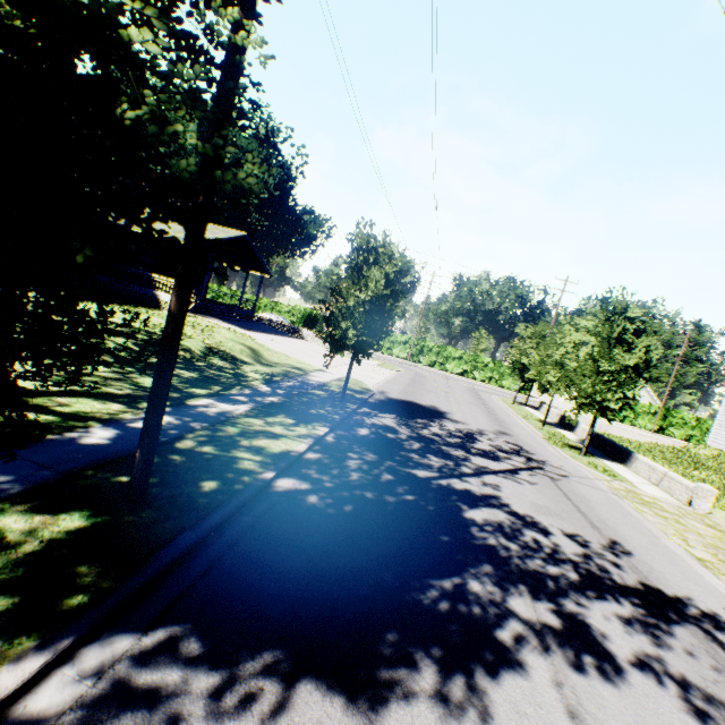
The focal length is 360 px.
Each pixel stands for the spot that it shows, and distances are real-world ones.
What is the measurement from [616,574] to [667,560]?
241cm

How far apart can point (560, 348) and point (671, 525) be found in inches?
505

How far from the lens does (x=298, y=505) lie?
236 inches

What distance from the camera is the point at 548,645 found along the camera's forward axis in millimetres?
4406

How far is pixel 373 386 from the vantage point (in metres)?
20.0

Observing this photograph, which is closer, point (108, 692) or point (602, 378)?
point (108, 692)

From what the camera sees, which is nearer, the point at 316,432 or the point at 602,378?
the point at 316,432

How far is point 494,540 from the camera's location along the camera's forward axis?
6.61m

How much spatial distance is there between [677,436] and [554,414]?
92.8 feet

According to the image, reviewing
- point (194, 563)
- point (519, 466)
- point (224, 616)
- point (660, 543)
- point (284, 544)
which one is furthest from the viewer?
point (519, 466)

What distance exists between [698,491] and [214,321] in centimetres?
2531

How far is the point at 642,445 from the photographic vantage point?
2498 cm

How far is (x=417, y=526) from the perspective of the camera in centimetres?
638

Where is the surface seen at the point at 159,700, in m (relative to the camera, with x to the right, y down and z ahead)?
(-1.54, 2.57, 2.75)

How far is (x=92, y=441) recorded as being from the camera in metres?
5.99

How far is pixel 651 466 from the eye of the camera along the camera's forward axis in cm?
1527

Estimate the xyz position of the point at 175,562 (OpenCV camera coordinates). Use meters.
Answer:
(-2.11, 2.25, 4.07)

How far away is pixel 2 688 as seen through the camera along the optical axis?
2475 millimetres

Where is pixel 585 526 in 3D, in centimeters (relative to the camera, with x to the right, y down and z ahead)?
(522, 384, 850)

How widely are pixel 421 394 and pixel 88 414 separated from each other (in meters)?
17.5

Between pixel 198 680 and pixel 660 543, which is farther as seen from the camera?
pixel 660 543

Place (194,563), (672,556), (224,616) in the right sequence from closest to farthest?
1. (224,616)
2. (194,563)
3. (672,556)

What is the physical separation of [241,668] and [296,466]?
4.36 meters
